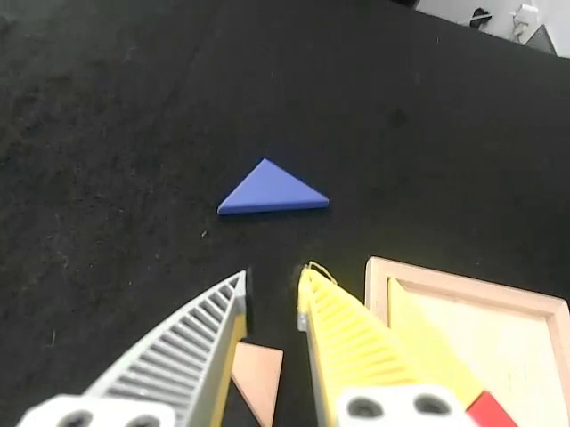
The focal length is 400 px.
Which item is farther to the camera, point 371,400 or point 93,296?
point 93,296

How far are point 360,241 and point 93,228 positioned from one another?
15.0 cm

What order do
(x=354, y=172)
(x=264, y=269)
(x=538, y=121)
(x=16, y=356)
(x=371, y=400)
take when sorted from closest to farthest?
1. (x=371, y=400)
2. (x=16, y=356)
3. (x=264, y=269)
4. (x=354, y=172)
5. (x=538, y=121)

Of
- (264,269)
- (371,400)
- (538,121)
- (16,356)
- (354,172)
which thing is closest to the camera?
(371,400)

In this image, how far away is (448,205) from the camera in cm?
27.3

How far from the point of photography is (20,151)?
0.231 metres

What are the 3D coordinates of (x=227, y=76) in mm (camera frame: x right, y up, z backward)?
(-43, 103, -300)

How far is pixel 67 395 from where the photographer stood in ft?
0.561

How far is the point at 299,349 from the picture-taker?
0.201 meters

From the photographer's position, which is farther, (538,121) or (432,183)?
(538,121)

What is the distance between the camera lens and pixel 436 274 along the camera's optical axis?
237 millimetres

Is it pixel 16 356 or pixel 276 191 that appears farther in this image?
pixel 276 191

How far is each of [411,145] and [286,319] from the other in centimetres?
16.7

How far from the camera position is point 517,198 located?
11.37 inches

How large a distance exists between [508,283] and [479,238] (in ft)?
0.106

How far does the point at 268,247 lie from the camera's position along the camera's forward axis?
0.749 feet

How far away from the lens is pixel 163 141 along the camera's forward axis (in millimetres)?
254

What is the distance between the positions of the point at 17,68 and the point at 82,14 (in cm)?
7.2

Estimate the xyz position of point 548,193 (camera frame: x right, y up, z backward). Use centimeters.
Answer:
(19.5, 1.6, -29.8)

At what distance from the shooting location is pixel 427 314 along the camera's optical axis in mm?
224

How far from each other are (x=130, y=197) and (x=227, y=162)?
62 mm

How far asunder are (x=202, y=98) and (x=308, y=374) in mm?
194

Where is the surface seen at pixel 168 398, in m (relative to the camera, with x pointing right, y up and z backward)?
(-0.023, -0.036, -0.079)
